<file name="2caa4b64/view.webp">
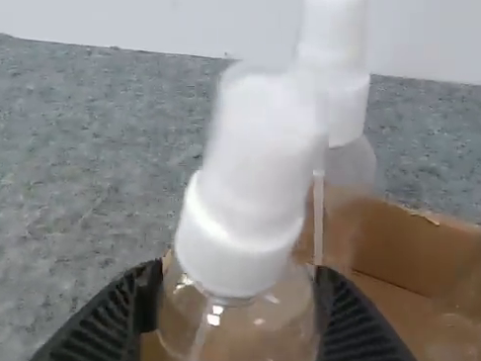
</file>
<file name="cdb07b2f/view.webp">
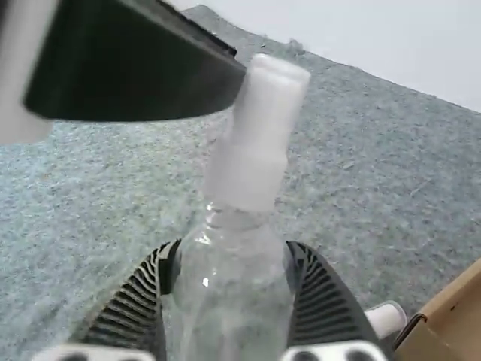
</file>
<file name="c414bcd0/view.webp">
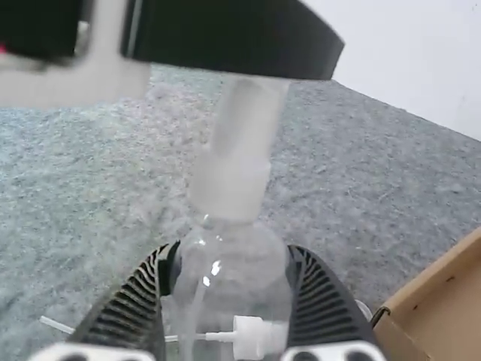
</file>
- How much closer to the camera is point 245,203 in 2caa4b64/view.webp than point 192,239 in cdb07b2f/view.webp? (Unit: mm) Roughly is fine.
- 34 millimeters
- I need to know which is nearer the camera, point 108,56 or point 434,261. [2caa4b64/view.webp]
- Point 434,261
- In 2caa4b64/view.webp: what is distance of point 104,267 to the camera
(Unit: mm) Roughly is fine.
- 245 millimeters
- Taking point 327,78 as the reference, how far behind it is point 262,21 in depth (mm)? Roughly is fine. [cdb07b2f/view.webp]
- 113 millimeters
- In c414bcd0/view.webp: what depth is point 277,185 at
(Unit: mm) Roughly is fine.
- 341 millimeters
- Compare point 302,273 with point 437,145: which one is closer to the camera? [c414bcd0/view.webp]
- Point 302,273
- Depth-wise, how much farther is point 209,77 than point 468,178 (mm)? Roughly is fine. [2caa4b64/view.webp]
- 79 millimeters
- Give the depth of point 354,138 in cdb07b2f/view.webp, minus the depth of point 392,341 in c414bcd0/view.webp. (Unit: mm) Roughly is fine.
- 209 millimeters
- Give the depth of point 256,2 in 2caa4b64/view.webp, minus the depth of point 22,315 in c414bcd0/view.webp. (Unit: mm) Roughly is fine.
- 127 millimeters
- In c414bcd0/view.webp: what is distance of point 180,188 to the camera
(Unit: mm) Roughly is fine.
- 330 millimeters
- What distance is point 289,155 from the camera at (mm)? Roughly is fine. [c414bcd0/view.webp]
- 380 millimeters
